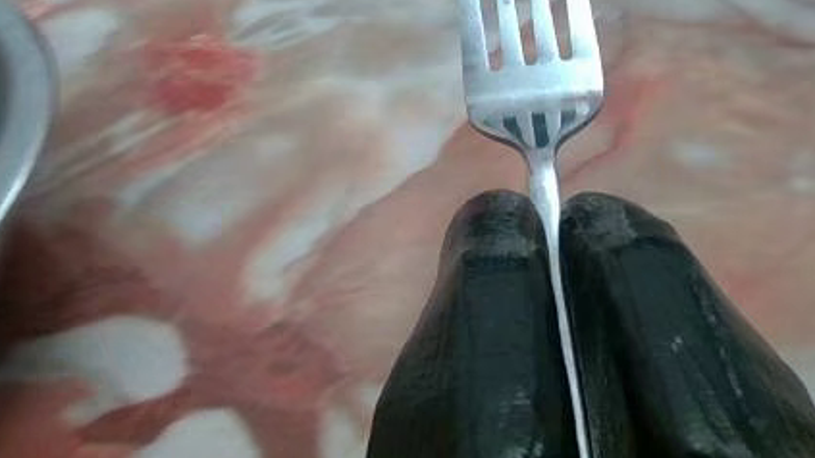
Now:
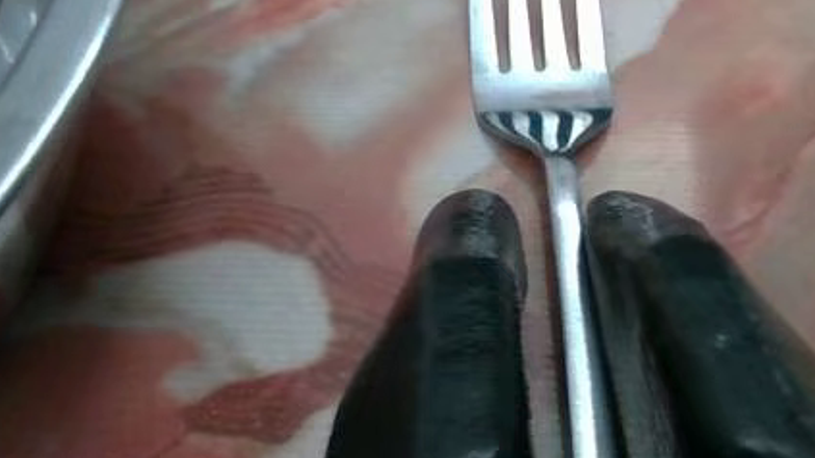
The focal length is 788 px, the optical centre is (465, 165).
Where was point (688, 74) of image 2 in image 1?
[454, 181]
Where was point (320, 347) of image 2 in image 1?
[178, 381]
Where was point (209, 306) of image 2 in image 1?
[98, 361]
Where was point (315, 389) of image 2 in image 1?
[173, 408]
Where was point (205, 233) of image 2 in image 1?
[97, 313]
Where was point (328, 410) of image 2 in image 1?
[180, 420]
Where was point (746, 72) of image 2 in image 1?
[495, 177]
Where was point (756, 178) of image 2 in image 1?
hidden
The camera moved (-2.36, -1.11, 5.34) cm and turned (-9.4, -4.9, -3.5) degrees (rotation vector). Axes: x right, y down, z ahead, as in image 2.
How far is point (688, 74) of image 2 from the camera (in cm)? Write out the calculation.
In image 1: (454, 181)
Lens distortion: small
Without the rotation = (454, 181) rotated by (9.4, 4.9, 3.5) degrees = (525, 52)
Disparity in x = 525 − 688 = -163 px
Pixels from centre = 525 − 465 = 60 px
Depth = (focal length × move right − pixels from centre × move ahead) ÷ disparity = (788 × (-2.36) − 60 × 5.34) ÷ (-163) = (-1859.68 − 320.4) ÷ (-163) = -2180.08 ÷ (-163) = 13.4 cm
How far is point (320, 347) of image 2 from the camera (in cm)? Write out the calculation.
In image 1: (178, 381)
Lens distortion: small
Without the rotation = (178, 381) rotated by (9.4, 4.9, 3.5) degrees = (251, 228)
Disparity in y = 228 − 347 = -119 px
Pixels from centre = 228 − 165 = 63 px
Depth = (focal length × move down − pixels from centre × move ahead) ÷ disparity = (788 × (-1.11) − 63 × 5.34) ÷ (-119) = (-874.68 − 336.42) ÷ (-119) = -1211.1 ÷ (-119) = 10.2 cm
